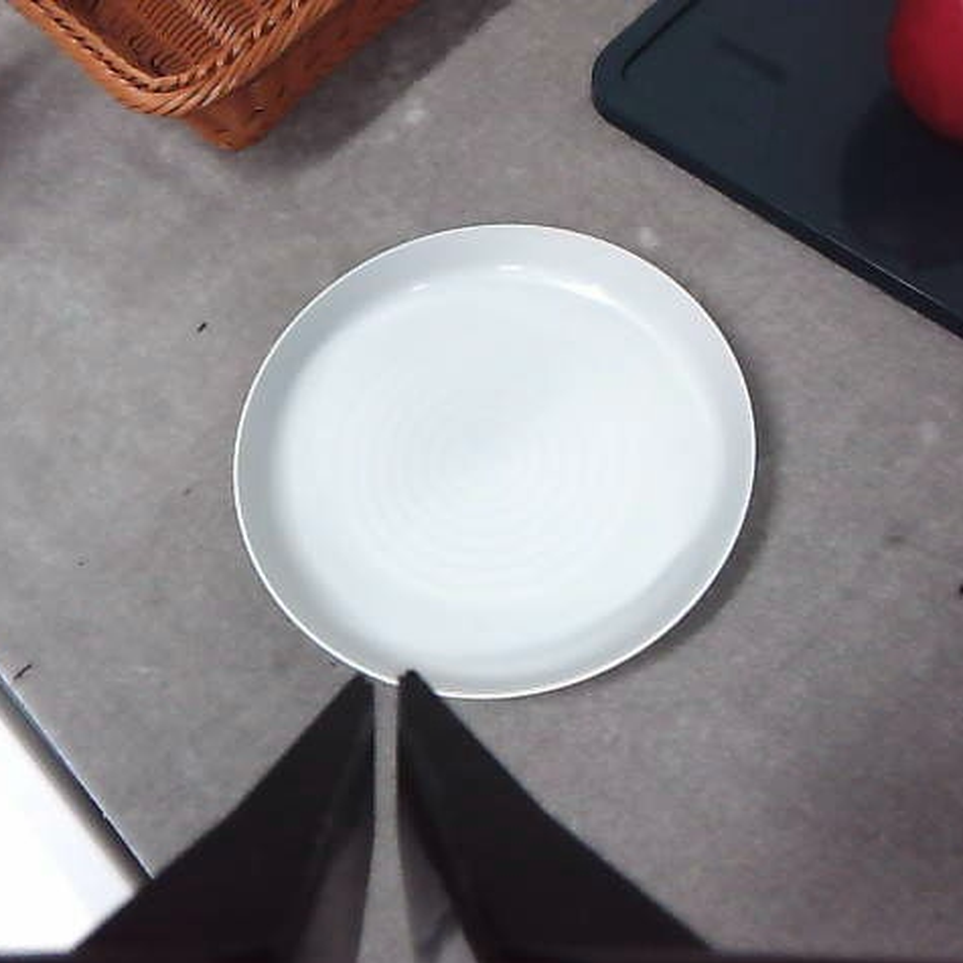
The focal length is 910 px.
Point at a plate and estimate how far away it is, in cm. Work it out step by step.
Location: (497, 440)
Opposite edges: (236, 461), (753, 461)
Apparent size = 753 - 236 = 517 px
Actual size ≈ 18.5 cm
Depth = focal length * actual size / apparent size = 910 * 18.5 / 517 = 32.6 cm
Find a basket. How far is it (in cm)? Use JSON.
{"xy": [224, 65], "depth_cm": 36.8}
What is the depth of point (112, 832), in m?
0.32
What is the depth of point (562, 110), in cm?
39.8
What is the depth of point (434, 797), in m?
0.09
